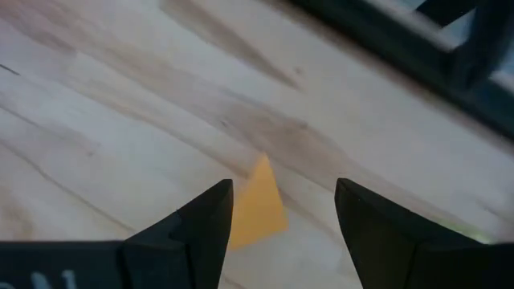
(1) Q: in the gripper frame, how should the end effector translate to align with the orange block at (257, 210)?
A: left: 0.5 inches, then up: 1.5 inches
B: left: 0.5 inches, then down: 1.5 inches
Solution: B: left: 0.5 inches, then down: 1.5 inches
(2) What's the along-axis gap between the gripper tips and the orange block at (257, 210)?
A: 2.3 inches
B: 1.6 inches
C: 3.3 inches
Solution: B: 1.6 inches
